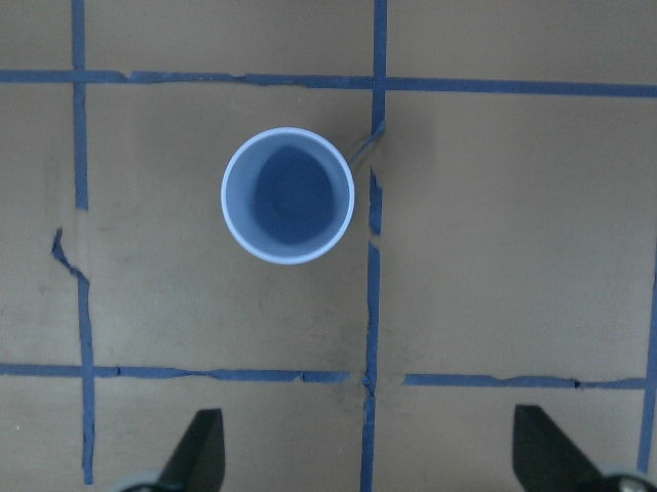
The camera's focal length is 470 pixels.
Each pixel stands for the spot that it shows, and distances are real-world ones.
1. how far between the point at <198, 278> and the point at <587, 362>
12.9 inches
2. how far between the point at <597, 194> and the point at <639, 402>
7.1 inches
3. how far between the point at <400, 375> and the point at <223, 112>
10.1 inches
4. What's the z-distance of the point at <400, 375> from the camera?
15.5 inches
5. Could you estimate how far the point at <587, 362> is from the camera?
15.4 inches
